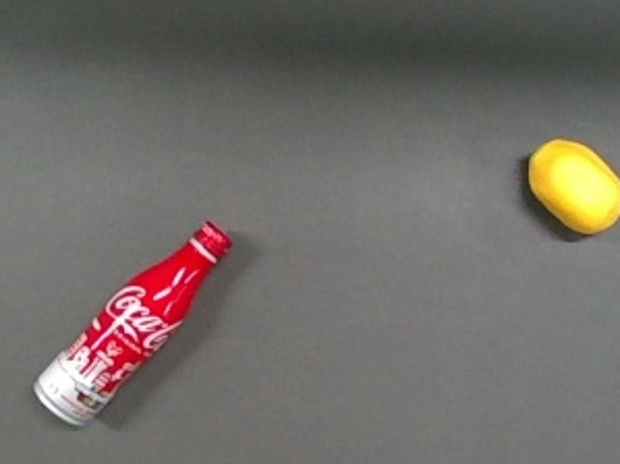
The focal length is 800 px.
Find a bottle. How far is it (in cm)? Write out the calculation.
Location: (137, 322)
Edge pixels: (53, 410), (222, 231)
Size in the image = √((222 − 53)² + (410 − 231)²) = 246 px
Actual size ≈ 19.4 cm
Depth = focal length × actual size ÷ size in the image = 800 × 19.4 ÷ 246 = 63.1 cm
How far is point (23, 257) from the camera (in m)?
0.66
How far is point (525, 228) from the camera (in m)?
0.65
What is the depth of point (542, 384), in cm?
65.9
